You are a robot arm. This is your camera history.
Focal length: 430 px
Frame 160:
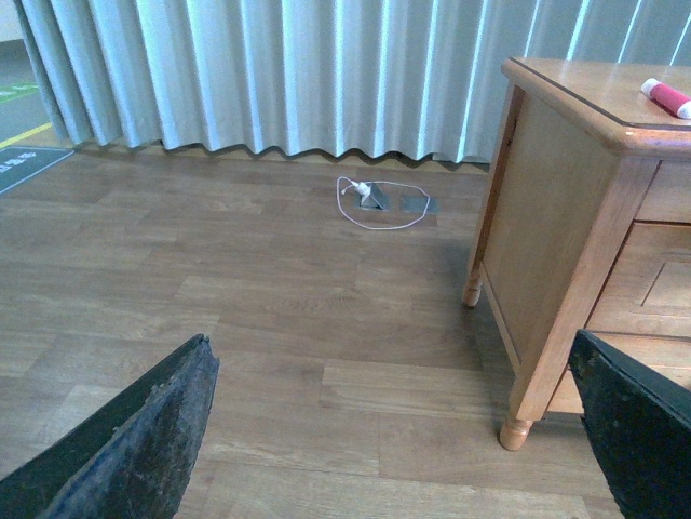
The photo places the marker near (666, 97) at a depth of 17.4 inches.
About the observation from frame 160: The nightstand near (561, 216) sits 22.1 inches from the camera.
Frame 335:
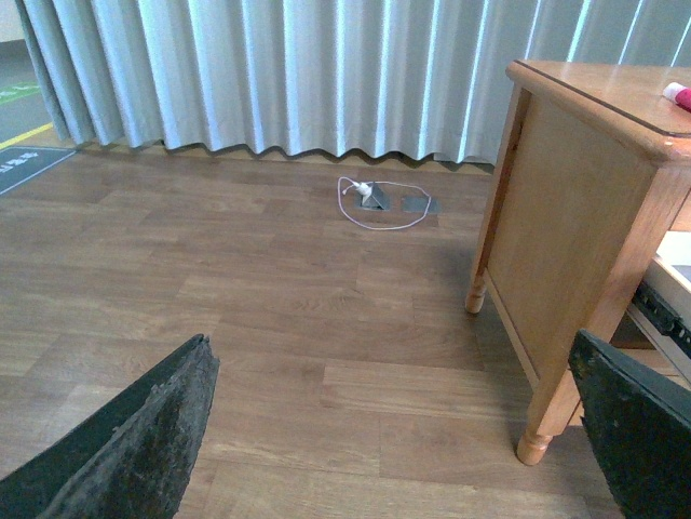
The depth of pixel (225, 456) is 26.6 inches.
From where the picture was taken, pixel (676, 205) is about 15.8 inches away.
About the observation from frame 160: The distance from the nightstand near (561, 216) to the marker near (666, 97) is 6.6 inches.
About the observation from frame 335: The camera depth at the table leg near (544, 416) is 23.4 inches.
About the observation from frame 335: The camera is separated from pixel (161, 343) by 35.0 inches.
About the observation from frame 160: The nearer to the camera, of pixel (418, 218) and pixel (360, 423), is pixel (360, 423).
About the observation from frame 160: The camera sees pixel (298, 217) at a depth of 54.6 inches.
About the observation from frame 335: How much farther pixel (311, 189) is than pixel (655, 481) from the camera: 59.0 inches.
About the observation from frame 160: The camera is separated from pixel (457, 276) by 44.4 inches.
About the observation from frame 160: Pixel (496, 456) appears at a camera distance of 26.9 inches.
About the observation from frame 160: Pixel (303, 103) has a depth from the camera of 67.4 inches.
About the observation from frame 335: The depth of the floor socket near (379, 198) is 60.2 inches.
